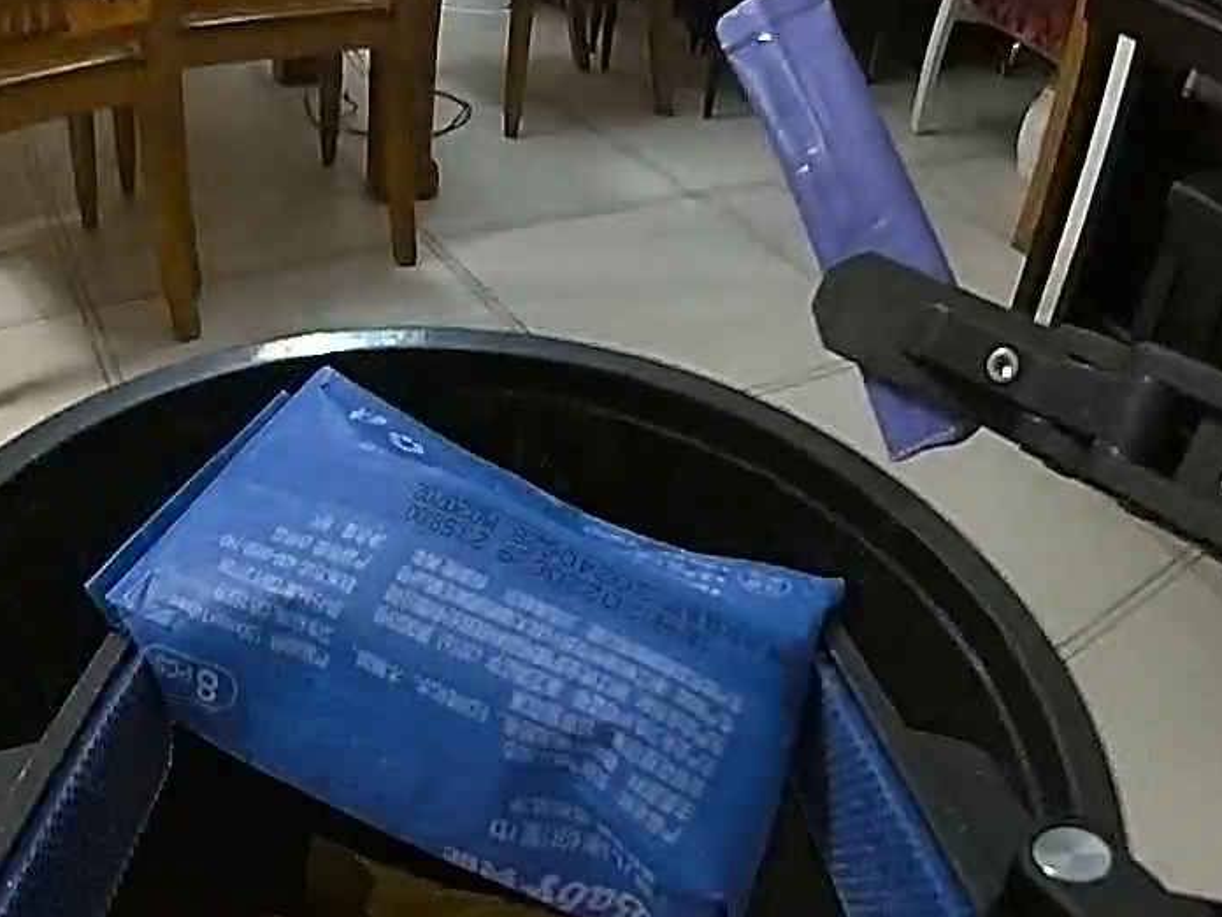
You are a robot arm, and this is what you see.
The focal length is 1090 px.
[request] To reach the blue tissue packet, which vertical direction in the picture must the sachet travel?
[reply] Down
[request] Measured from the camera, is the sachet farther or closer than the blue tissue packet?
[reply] Farther
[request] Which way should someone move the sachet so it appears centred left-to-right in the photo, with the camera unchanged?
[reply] Left
